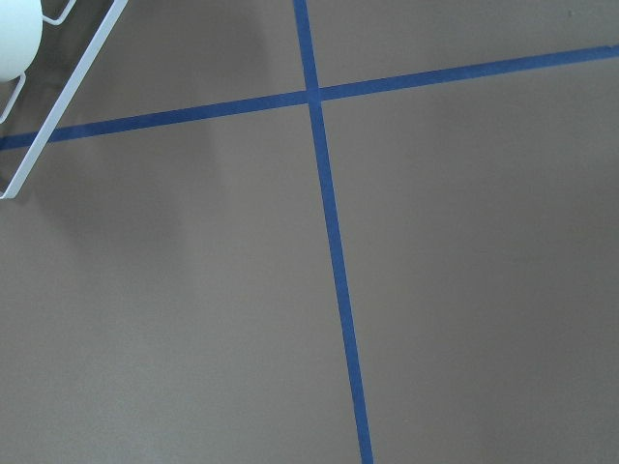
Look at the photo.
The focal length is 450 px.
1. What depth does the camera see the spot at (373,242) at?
I'd say 365 mm.
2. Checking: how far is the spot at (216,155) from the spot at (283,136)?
Around 56 mm.
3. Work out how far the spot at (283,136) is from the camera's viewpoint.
Estimated at 355 mm.
